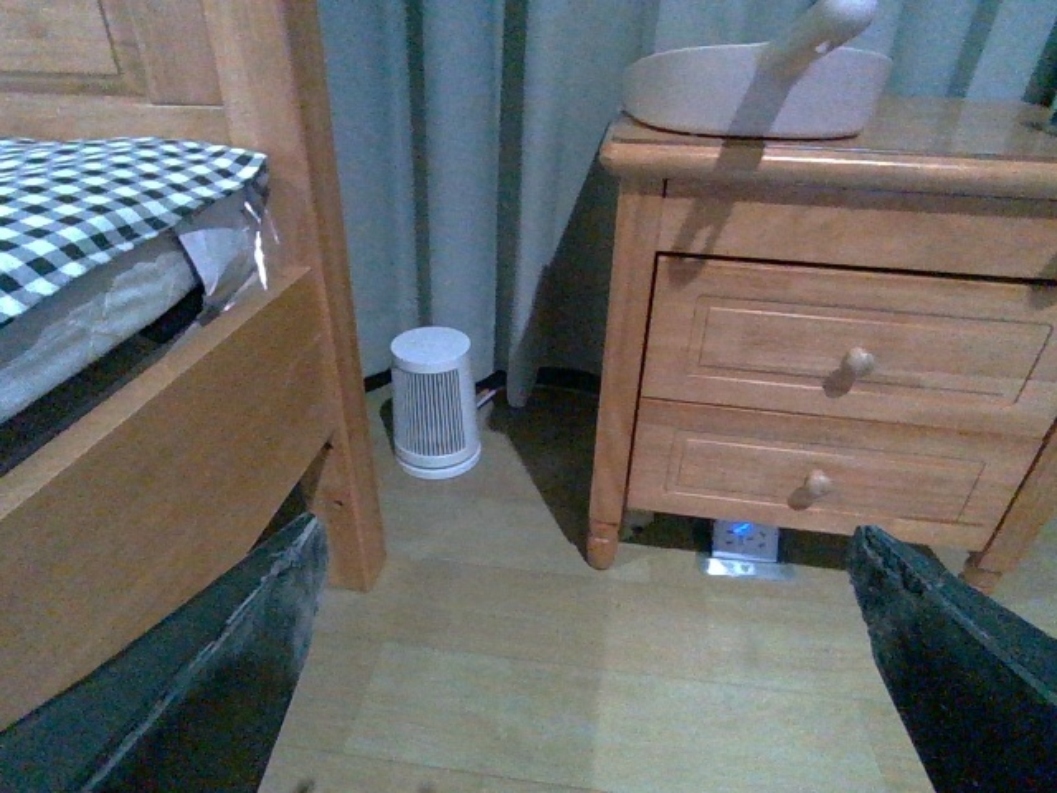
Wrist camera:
Tell me if the lit power strip is up or down from the small white heater in this photo.
Answer: down
Given the small white heater, is the lit power strip left or right of it in the image?
Answer: right
Is the small white heater narrower than 50 mm or not?
Answer: No
